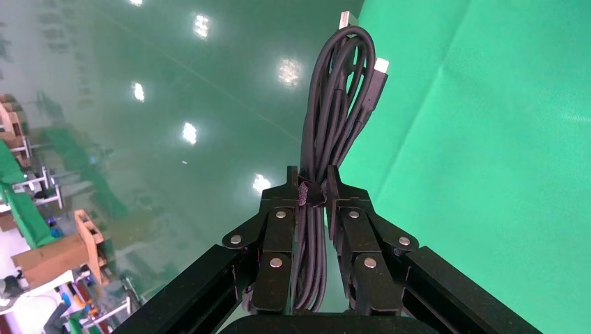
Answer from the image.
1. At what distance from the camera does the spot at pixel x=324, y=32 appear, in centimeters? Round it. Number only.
39
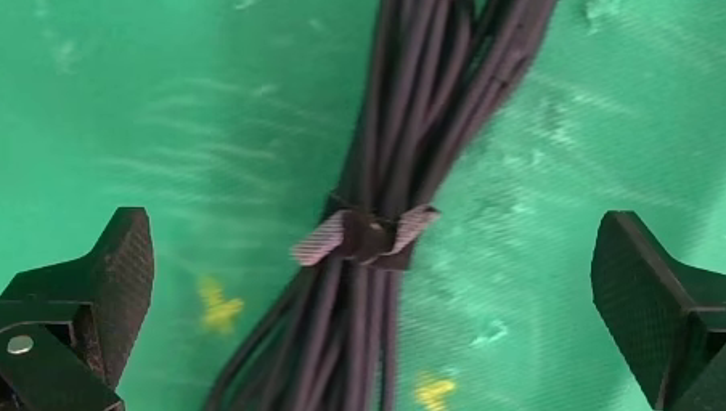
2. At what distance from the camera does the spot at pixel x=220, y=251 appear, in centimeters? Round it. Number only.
18
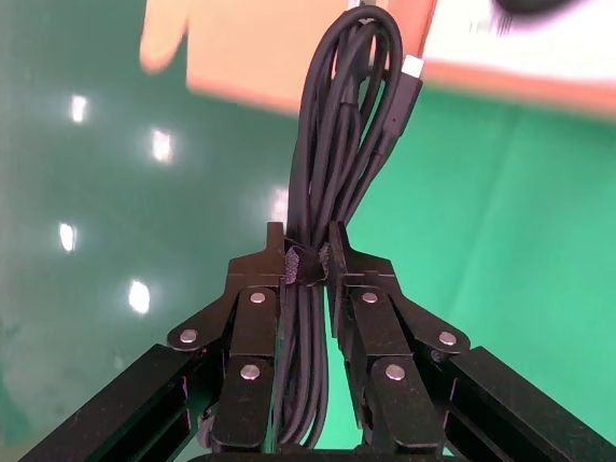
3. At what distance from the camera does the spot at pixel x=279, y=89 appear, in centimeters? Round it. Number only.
35
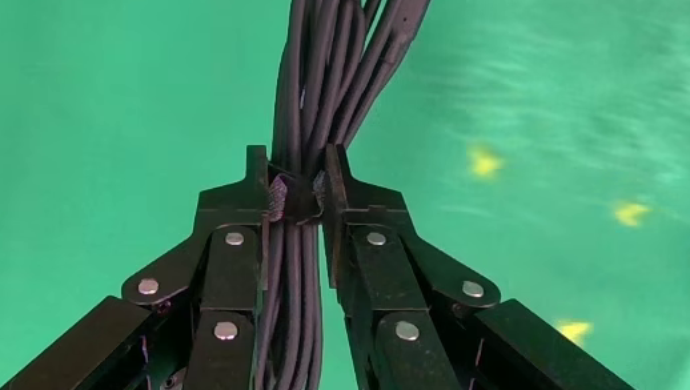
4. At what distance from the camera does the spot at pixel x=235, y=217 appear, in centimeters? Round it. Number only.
13
